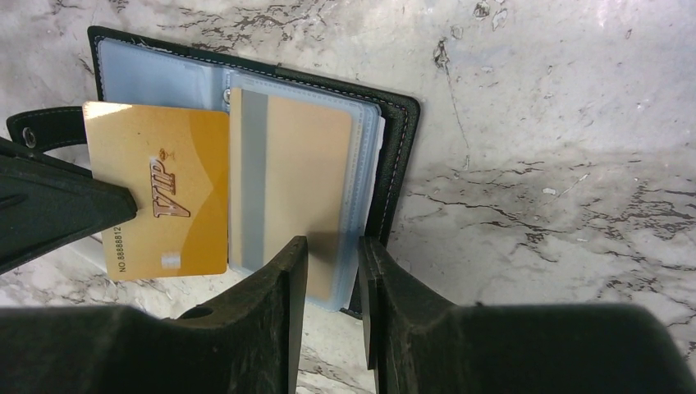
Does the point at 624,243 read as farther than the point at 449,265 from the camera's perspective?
No

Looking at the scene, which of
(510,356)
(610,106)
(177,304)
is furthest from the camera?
(177,304)

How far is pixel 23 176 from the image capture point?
0.131 m

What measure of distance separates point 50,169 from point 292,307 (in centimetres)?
11.4

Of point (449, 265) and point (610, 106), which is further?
point (449, 265)

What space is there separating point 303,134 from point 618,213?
0.112 metres

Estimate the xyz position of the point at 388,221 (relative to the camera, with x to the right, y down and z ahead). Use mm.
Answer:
(15, 9, 146)

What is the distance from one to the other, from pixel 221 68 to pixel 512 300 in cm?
14.9

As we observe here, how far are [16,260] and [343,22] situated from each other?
15.5 cm

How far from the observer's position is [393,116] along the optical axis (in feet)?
0.425

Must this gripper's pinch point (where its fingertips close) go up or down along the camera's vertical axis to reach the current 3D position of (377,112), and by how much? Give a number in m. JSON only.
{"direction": "up", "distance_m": 0.049}

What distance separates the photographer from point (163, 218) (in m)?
0.162

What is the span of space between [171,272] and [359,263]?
0.324 feet

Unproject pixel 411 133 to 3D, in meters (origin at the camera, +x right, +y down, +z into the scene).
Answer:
(0.022, -0.024, 0.129)

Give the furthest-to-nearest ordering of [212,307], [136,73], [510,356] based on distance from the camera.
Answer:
[136,73] → [212,307] → [510,356]

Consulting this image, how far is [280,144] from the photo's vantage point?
14.3cm

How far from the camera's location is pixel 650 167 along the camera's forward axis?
10.7 cm

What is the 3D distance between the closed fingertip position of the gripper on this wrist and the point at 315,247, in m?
0.010

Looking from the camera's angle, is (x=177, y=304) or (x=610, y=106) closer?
(x=610, y=106)

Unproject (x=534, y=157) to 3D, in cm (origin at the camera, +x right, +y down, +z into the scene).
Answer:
(6.1, -1.4, 11.8)

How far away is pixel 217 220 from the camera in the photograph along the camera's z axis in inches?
6.65

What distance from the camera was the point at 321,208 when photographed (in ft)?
0.478

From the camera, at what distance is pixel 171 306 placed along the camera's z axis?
9.07 inches

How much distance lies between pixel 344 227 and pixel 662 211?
0.349ft

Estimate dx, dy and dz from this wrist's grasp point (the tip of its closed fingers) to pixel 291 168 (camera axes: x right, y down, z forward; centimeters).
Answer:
(-1.7, -3.1, -0.5)

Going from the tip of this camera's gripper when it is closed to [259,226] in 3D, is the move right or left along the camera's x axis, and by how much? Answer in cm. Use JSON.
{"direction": "left", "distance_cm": 3.5}

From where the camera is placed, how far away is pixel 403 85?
0.413 feet
